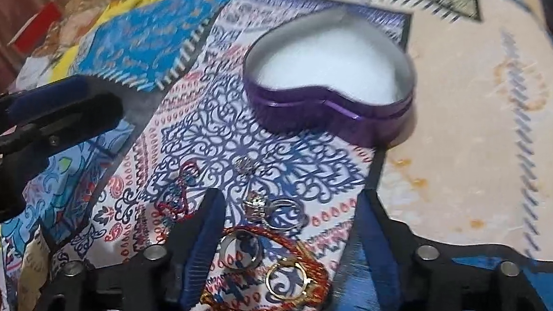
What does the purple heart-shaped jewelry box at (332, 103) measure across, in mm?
Something like 99 mm.
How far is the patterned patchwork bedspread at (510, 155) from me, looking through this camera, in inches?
Depth: 5.7 in.
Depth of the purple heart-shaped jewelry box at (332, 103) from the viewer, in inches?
6.0 in.
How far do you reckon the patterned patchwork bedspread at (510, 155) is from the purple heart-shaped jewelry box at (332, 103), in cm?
12.3 cm
